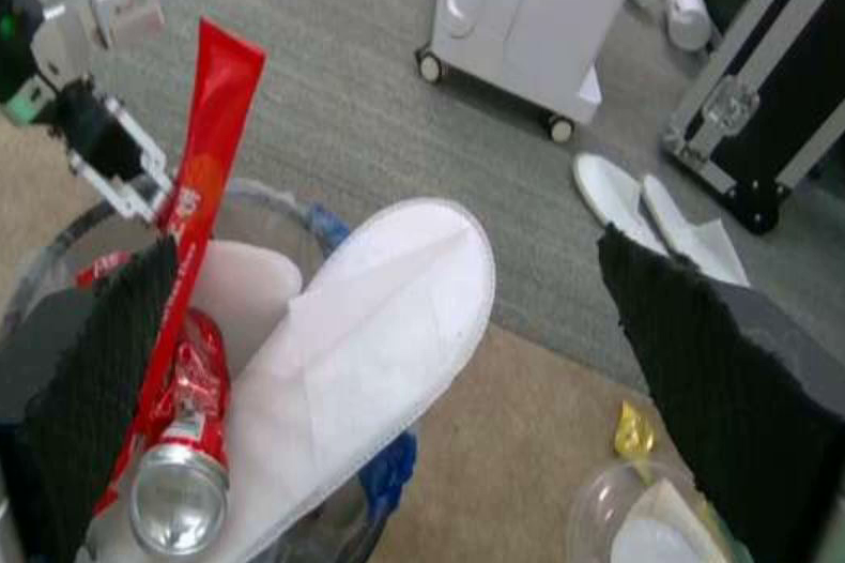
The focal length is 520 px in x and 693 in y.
Tell me if the crushed red can would slide into a 0.024 m opening without touching the sides. (Y/N)

N.

